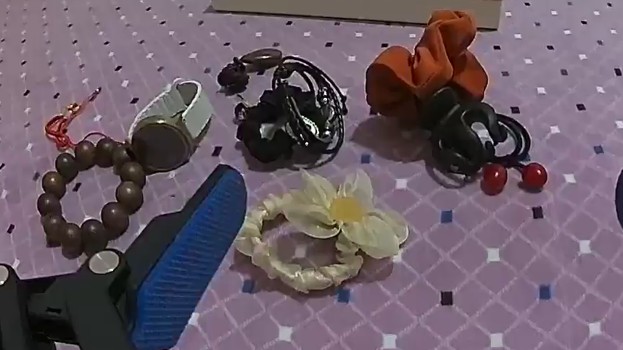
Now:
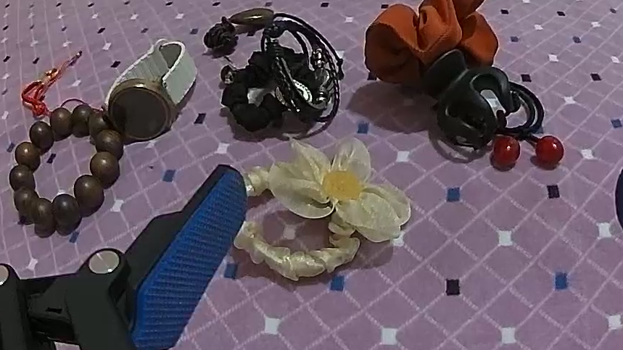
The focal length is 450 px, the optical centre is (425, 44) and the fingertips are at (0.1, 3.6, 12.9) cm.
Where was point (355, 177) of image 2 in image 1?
[358, 202]
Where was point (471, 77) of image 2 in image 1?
[462, 112]
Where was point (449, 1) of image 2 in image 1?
[440, 43]
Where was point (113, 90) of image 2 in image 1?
[135, 125]
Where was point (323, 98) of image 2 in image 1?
[329, 132]
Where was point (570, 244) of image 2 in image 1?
[552, 260]
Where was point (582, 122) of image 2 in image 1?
[566, 150]
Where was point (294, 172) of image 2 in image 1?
[304, 198]
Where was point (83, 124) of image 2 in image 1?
[107, 156]
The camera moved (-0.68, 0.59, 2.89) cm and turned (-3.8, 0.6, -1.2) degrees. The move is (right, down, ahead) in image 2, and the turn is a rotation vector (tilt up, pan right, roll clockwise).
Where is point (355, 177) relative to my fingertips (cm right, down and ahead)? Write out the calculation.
Same point in image 1: (358, 202)
Lens distortion: small
Without the rotation = (358, 202) rotated by (3.8, -0.6, 1.2) degrees = (352, 168)
Parallax in y = 168 - 177 = -9 px, too small to triangulate
Depth by eye: about 21.0 cm
Right of the camera: about -3.4 cm
Down from the camera: about 6.5 cm
Offset = (right, down, depth) - fingertips = (-3.4, 6.5, 21.0) - (0.1, 3.6, 12.9) = (-3.5, 2.9, 8.1) cm
Would closing now pinch that exact spot? no
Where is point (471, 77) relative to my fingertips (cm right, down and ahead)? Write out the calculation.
Same point in image 1: (462, 112)
Lens distortion: small
Without the rotation = (462, 112) rotated by (3.8, -0.6, 1.2) degrees = (456, 82)
Parallax in x = 456 - 471 = -15 px
Pixels from centre = 456 - 425 = 31 px
Depth = (focal length * move right - pixels from centre * move ahead) / parallax = (450 * (-0.68) - 31 * 2.89) / (-15) = (-306 - 89.59) / (-15) = -395.59 / (-15) = 26.4 cm
Right of the camera = (x - centre x) * depth / focal length = (471 - 425) * 26.4 / 450 = 2.7 cm
Down from the camera = (y - centre y) * depth / focal length = (77 - 44) * 26.4 / 450 = 1.9 cm
Offset = (right, down, depth) - fingertips = (2.7, 1.9, 26.4) - (0.1, 3.6, 12.9) = (2.6, -1.7, 13.5) cm
Would closing now pinch that exact spot? no
